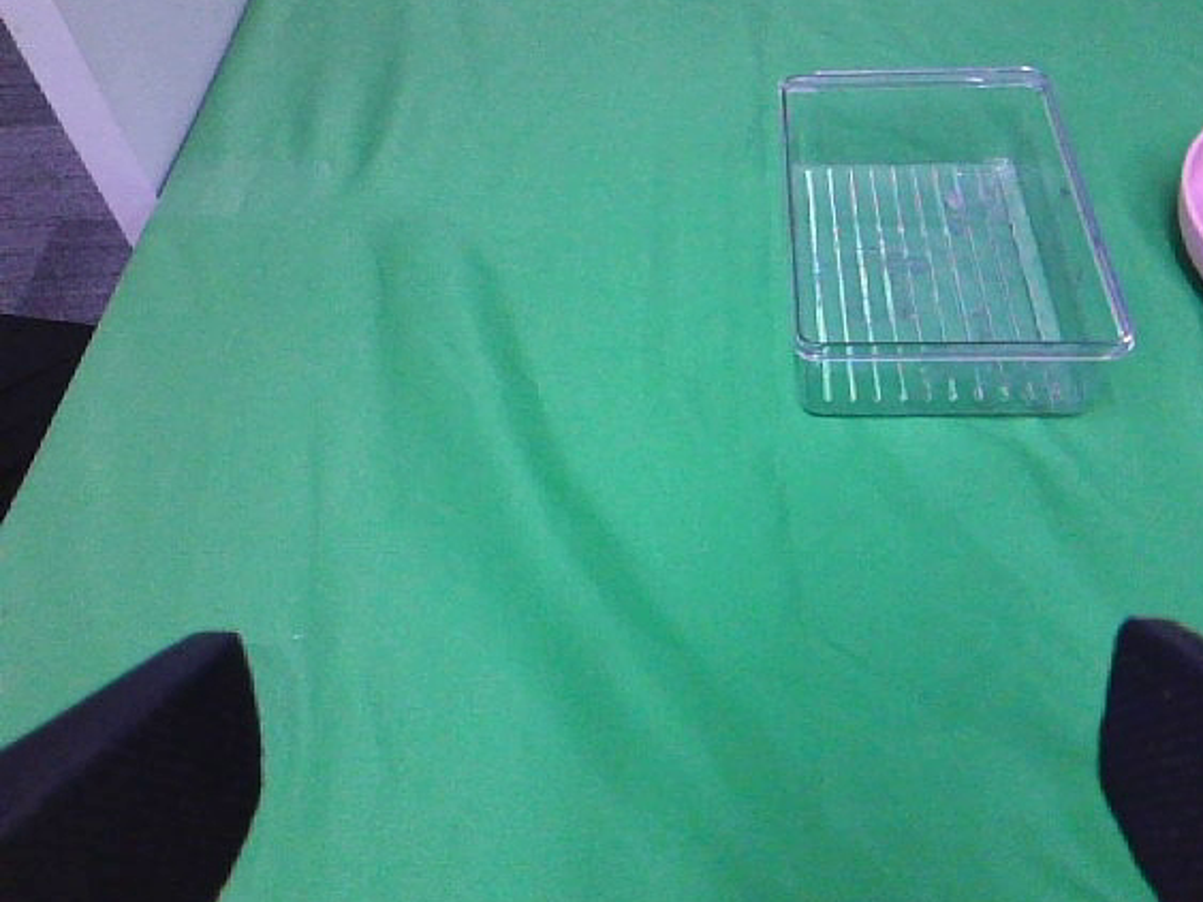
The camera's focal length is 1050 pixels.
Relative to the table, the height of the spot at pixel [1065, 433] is zero inches.
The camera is fourteen inches above the table.
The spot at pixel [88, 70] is three inches above the table.
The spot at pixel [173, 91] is one inch above the table.
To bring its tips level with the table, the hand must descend ten inches.
